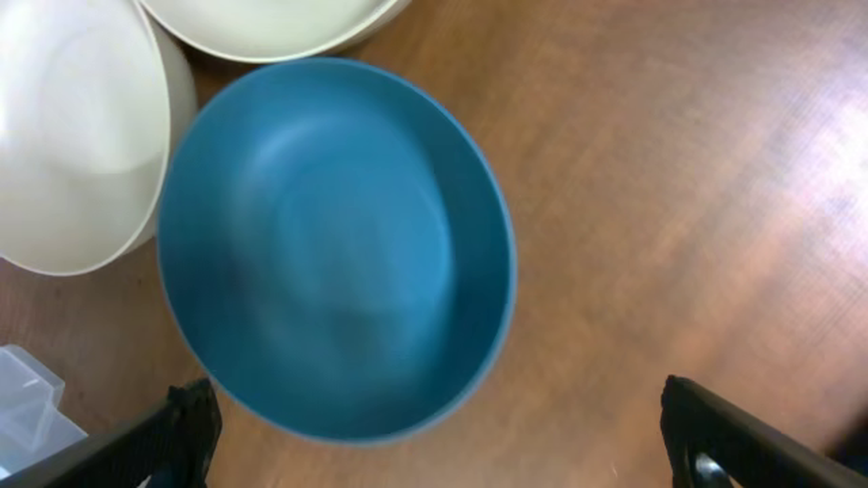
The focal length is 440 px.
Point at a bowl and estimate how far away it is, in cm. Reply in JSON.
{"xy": [335, 248], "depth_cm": 27.5}
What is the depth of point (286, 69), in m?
0.216
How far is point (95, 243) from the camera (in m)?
0.288
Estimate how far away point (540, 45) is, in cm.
22.8
